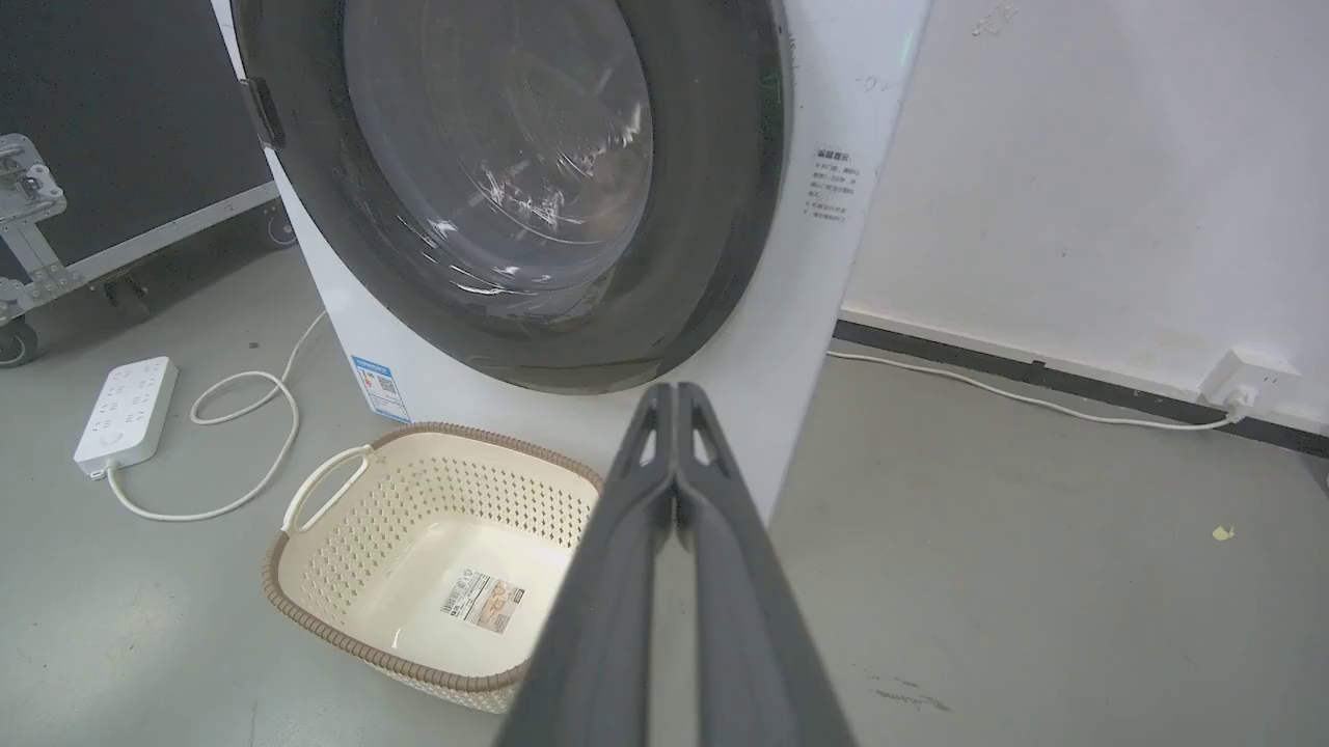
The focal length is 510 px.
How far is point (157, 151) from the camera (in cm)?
89.8
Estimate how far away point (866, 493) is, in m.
0.730
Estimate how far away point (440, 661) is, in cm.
52.9
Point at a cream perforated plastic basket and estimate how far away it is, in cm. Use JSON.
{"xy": [417, 569], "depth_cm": 60.9}
